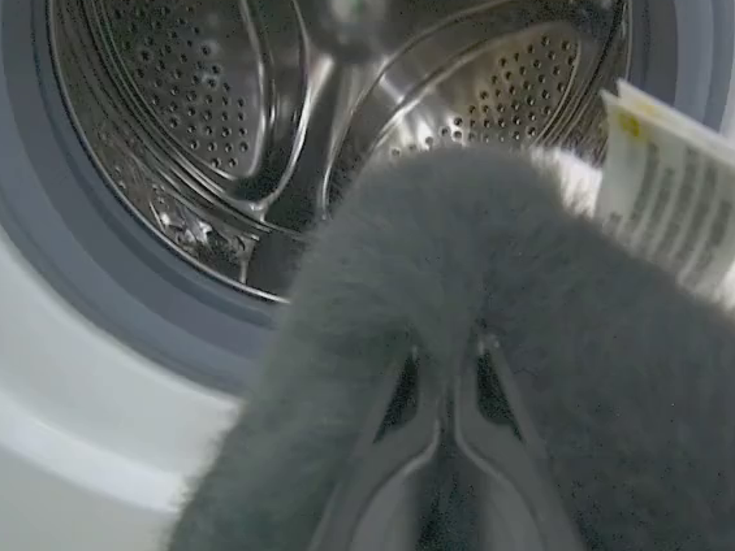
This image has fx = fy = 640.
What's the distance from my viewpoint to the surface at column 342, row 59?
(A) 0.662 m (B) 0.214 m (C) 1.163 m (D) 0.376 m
A
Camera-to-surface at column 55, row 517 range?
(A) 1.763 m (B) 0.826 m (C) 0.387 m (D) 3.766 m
C
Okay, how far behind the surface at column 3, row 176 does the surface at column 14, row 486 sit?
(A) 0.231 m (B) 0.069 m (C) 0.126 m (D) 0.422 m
B
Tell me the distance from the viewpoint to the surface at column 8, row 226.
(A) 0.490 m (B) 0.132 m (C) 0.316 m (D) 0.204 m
C
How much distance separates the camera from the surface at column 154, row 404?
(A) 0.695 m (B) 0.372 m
B
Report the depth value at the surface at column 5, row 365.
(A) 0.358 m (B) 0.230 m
A
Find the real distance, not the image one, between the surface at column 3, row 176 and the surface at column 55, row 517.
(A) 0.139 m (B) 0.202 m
B
